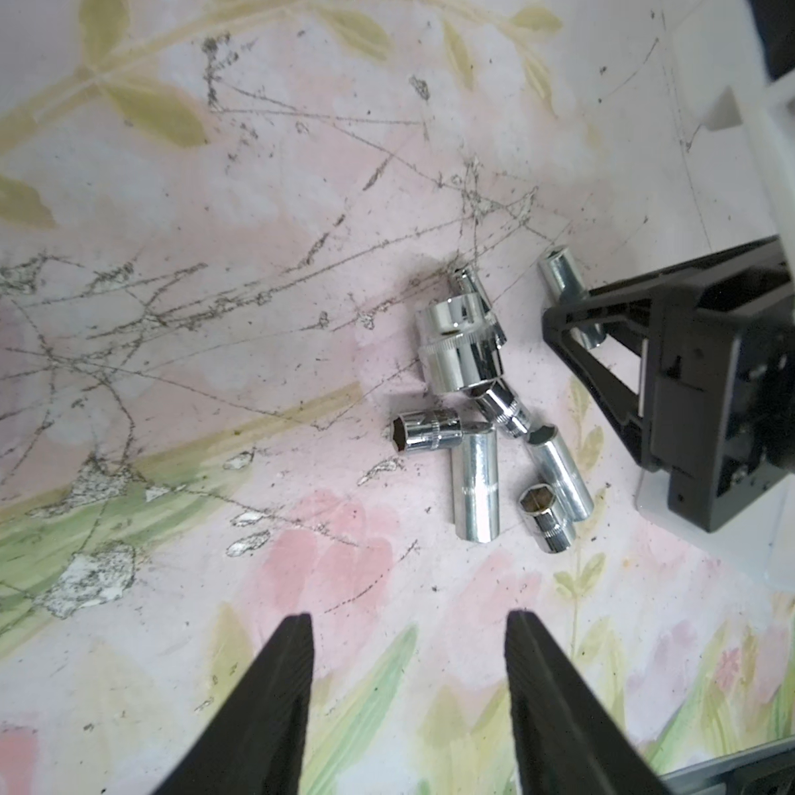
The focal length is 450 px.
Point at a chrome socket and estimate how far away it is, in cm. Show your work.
Location: (547, 448)
Edge pixels: (536, 427), (584, 520)
Span in pixels = sqrt((584 - 536)**2 + (520 - 427)**2) = 105 px
Real span ~ 5.0 cm
Distance = focal length * real span / span in pixels = 450 * 5.0 / 105 = 21.4 cm
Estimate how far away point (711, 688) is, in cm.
31.1
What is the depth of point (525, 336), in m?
0.214
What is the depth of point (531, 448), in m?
0.212
